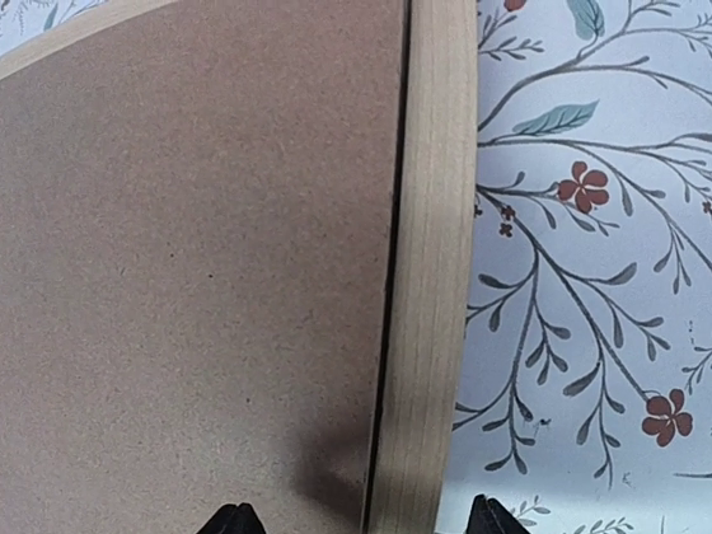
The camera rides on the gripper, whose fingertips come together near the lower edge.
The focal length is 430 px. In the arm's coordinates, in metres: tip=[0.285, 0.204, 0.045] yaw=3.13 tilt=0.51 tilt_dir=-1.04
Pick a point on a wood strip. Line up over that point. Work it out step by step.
Wood strip: at (434, 242)
Going straight down, the gripper lands at: (375, 496)
Gap right in the picture ≈ 0.016 m
Gap up in the picture ≈ 0.066 m
Picture right, in the arm's axes = (cos(yaw), sin(yaw)) = (cos(3.13), sin(3.13)) = (-1.000, 0.012)
Picture up, in the arm's axes = (-sin(yaw), cos(yaw)) = (-0.012, -1.000)
Move = gap right × picture right + gap up × picture up = 0.016 × (-1.000, 0.012) + 0.066 × (-0.012, -1.000) = (-0.017, -0.066) m
New position = tip + move = (0.285, 0.204) + (-0.017, -0.066) = (0.268, 0.138) m
Distance to move = √((-0.017)² + (-0.066)²) = 0.068 m
Lined up already (within 0.02 m)? 0.068 ≥ 0.02, so no
